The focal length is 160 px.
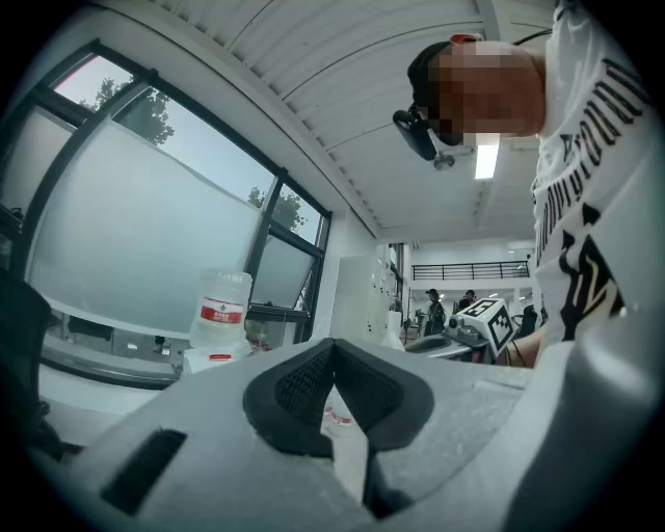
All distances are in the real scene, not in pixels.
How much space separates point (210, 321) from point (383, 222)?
9.443 ft

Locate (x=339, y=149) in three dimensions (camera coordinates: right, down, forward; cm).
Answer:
(7.7, -131.0, 155.9)

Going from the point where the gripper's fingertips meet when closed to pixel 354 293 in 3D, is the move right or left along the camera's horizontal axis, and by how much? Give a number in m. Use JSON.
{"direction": "right", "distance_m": 0.235}

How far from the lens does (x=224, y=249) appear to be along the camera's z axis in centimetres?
117.1

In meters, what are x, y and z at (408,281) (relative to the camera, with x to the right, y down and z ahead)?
(3.375, 0.771, 6.516)

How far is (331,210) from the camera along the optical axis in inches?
89.74

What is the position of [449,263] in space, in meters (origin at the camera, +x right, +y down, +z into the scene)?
(5.222, -0.012, 6.079)

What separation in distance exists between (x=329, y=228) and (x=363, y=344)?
219.4cm

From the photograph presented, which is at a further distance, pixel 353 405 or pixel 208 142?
pixel 208 142

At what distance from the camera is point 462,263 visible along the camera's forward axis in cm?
576.0

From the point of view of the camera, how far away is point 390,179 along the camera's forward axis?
1.84m

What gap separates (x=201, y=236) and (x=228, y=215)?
294mm

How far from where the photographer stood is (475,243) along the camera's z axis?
5530 mm

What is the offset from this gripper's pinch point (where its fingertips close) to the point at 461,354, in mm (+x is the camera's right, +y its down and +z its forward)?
(172, 74, 53)

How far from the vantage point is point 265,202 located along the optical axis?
1.47 meters

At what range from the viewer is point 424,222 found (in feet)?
8.37

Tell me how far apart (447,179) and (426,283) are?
5.88m

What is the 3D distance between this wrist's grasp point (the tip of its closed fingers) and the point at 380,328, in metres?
1.93

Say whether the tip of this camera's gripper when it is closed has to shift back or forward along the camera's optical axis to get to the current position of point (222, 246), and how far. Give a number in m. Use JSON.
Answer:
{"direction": "forward", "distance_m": 1.044}

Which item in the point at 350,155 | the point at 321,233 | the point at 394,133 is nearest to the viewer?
the point at 394,133

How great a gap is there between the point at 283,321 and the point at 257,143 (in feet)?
6.15

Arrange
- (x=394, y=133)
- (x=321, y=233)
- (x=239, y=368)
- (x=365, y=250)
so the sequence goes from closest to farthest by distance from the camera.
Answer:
(x=239, y=368)
(x=394, y=133)
(x=321, y=233)
(x=365, y=250)

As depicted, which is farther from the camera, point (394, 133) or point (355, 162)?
point (355, 162)

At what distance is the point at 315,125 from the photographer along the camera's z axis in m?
1.31

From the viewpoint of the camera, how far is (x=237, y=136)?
1.15 m

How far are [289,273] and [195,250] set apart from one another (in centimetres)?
100.6

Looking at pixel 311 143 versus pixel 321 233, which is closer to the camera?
pixel 311 143
